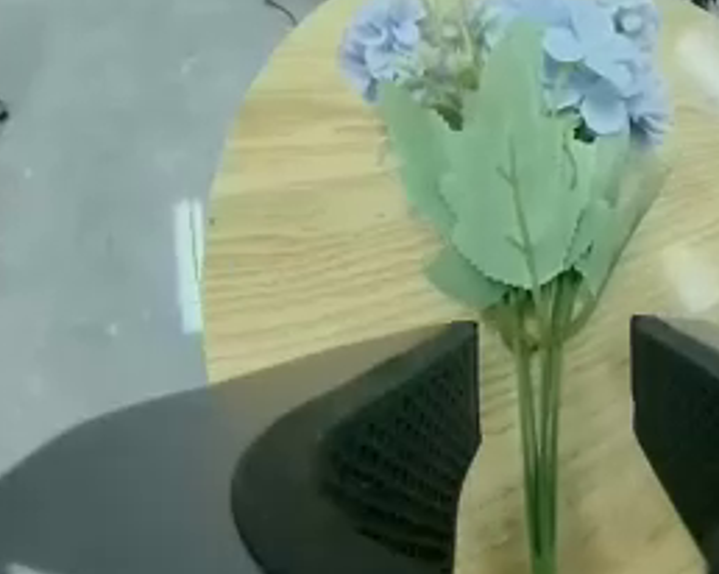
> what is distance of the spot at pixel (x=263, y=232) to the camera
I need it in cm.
16.4 centimetres
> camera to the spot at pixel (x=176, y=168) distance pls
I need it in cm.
106.2 centimetres
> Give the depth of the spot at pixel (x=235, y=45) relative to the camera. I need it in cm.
125.2 centimetres
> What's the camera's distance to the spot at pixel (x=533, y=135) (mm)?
104 millimetres
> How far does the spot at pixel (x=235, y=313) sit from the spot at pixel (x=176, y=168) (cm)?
103.2 centimetres
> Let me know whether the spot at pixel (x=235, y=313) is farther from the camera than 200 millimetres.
no
